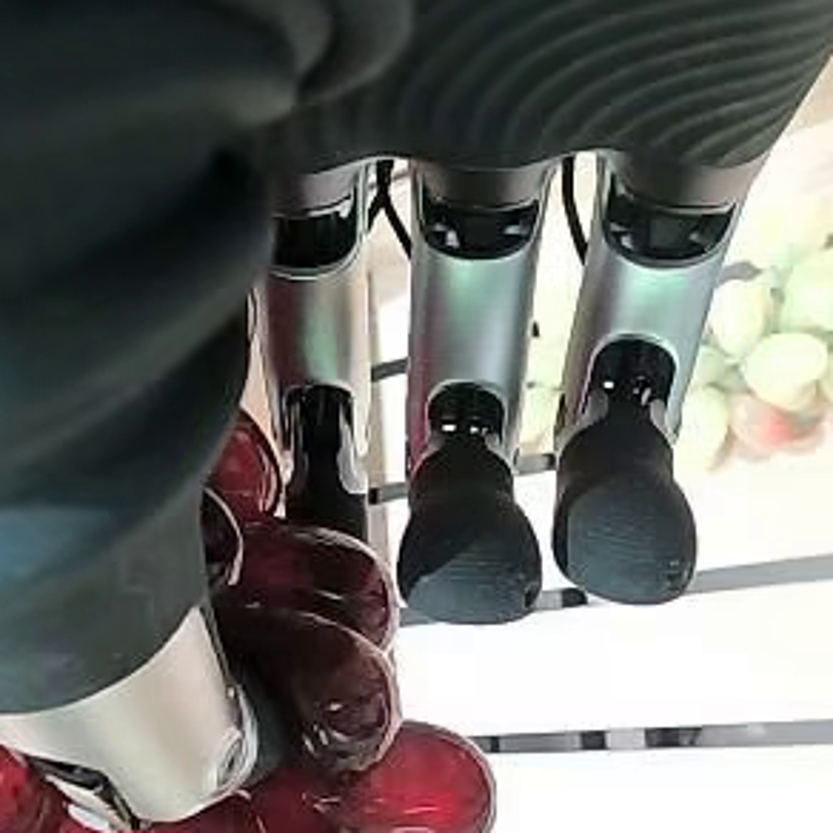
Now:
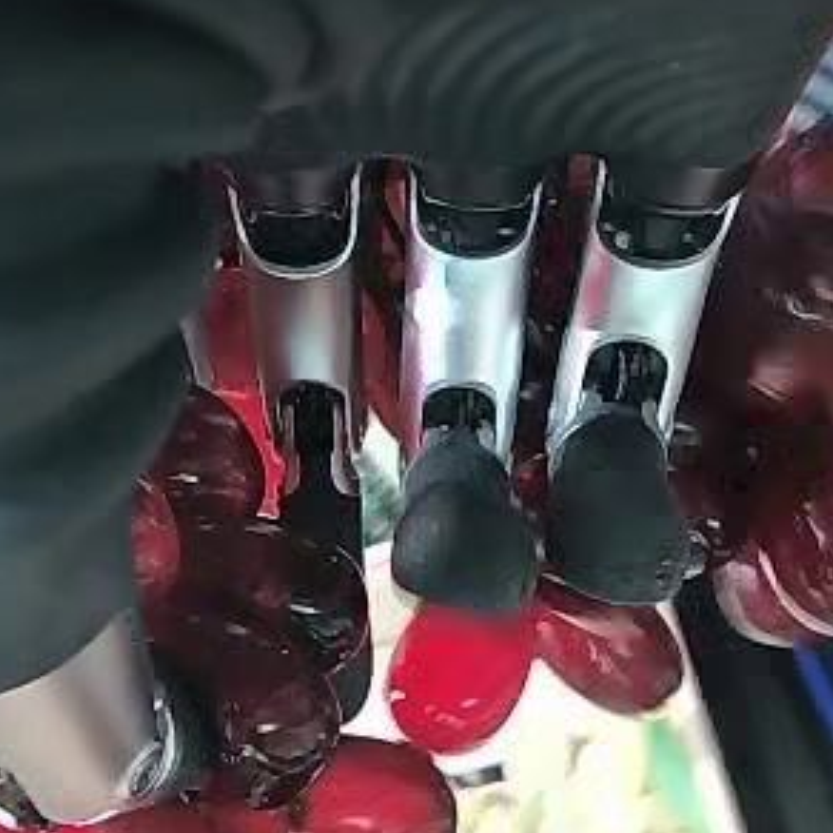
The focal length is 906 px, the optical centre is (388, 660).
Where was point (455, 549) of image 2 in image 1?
moved
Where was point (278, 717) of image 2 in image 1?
moved
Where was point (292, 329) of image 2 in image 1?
moved
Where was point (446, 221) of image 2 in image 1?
on the gripper
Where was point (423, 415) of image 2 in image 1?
on the gripper
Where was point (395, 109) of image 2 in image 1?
on the gripper
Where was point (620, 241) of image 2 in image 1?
on the gripper
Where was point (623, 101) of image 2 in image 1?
on the gripper
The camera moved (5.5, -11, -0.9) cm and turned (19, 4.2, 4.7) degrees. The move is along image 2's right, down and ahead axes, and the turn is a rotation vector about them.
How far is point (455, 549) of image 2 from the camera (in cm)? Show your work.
Match in image 1: it moved, so can't triangulate
Depth by eye ≈ 10.0 cm
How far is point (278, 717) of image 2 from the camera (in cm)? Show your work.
Match in image 1: it moved, so can't triangulate
Depth by eye ≈ 9.4 cm
